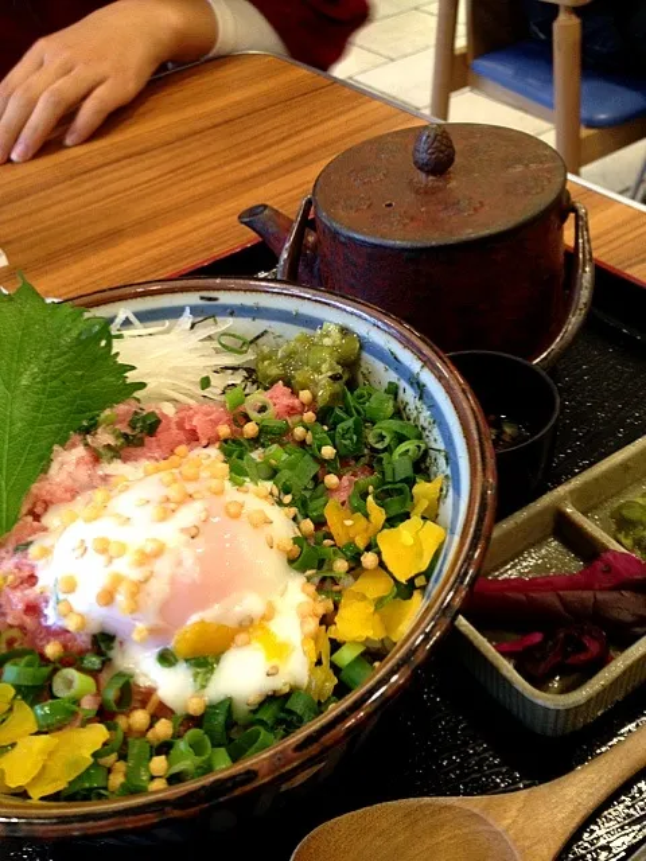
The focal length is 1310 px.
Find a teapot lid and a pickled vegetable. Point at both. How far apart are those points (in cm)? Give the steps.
Teapot lid: pixel (438, 184), depth ~ 54.0 cm
Pickled vegetable: pixel (312, 363), depth ~ 50.8 cm
Difference in the image plane ~ 9.1 cm
Depth difference = 54.0 - 50.8 = 3.2 cm
Total distance = sqrt(difference in the image plane**2 + depth difference**2) = sqrt(9.1**2 + 3.2**2) = 9.6 cm
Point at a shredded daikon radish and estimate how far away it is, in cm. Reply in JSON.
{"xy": [179, 357], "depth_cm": 52.8}
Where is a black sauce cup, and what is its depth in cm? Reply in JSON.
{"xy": [520, 409], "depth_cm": 54.2}
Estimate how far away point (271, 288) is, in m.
0.523
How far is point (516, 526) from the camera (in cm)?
50.8
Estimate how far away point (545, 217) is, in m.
0.524
